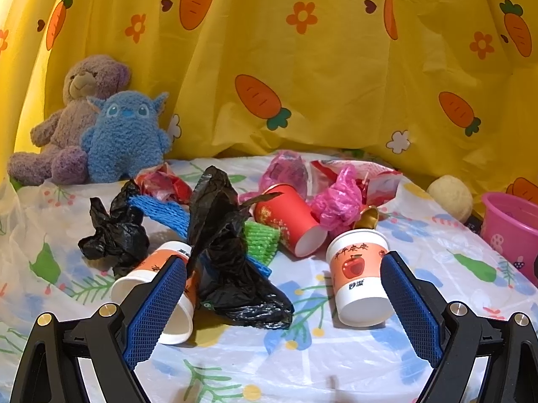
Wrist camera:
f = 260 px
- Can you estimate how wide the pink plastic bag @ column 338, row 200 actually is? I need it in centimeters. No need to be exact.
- 6 cm
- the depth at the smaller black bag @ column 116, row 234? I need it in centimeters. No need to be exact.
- 23 cm
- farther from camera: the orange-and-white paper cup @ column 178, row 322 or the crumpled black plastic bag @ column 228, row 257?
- the crumpled black plastic bag
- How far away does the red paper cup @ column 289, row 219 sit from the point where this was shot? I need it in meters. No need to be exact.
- 0.30 m
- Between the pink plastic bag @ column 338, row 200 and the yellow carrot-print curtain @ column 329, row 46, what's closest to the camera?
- the pink plastic bag
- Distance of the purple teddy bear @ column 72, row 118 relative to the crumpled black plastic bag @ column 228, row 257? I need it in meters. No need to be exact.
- 0.55 m
